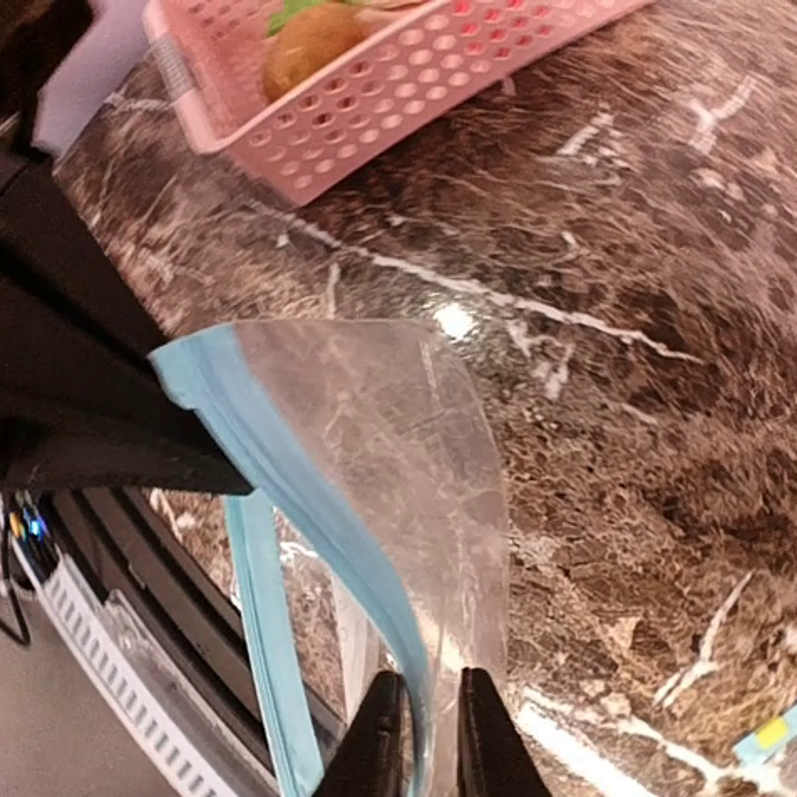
[request] Is the pink basket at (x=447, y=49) positioned less than 10 centimeters from the arm's fingertips? Return a boolean.
[reply] False
